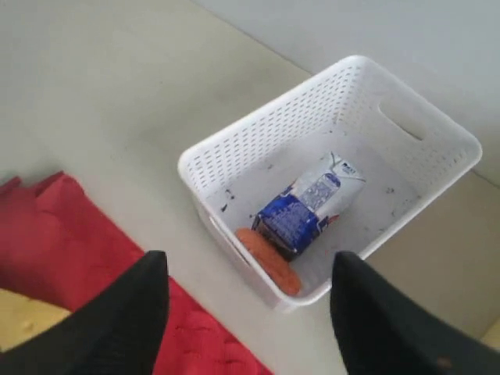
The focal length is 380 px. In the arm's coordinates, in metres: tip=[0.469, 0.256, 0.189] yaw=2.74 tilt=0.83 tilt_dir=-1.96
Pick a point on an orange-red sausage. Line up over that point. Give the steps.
Orange-red sausage: at (268, 261)
Where the gripper would land: (247, 336)
Gap right in the image ≈ 0.017 m
Gap up in the image ≈ 0.055 m
Image right, in the arm's axes = (cos(yaw), sin(yaw)) = (cos(2.74), sin(2.74)) = (-0.920, 0.391)
Image up, in the arm's axes = (-sin(yaw), cos(yaw)) = (-0.391, -0.920)
Move = gap right × image right + gap up × image up = 0.017 × (-0.920, 0.391) + 0.055 × (-0.391, -0.920) = (-0.037, -0.044) m
Target = tip + move = (0.469, 0.256) + (-0.037, -0.044) = (0.432, 0.212) m
Length of the move = √((-0.037)² + (-0.044)²) = 0.057 m
Lined up to begin with (within 0.02 m)? 0.057 ≥ 0.02, so no
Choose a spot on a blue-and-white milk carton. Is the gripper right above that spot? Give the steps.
Blue-and-white milk carton: at (304, 212)
Where the gripper would land: (247, 336)
Gap right in the image ≈ 0.046 m
Gap up in the image ≈ 0.091 m
Image right, in the arm's axes = (cos(yaw), sin(yaw)) = (cos(2.74), sin(2.74)) = (-0.920, 0.391)
Image up, in the arm's axes = (-sin(yaw), cos(yaw)) = (-0.391, -0.920)
Move = gap right × image right + gap up × image up = 0.046 × (-0.920, 0.391) + 0.091 × (-0.391, -0.920) = (-0.078, -0.066) m
Target = tip + move = (0.469, 0.256) + (-0.078, -0.066) = (0.391, 0.190) m
Length of the move = √((-0.078)² + (-0.066)²) = 0.102 m
Lined up (within 0.02 m)? 0.102 ≥ 0.02, so no
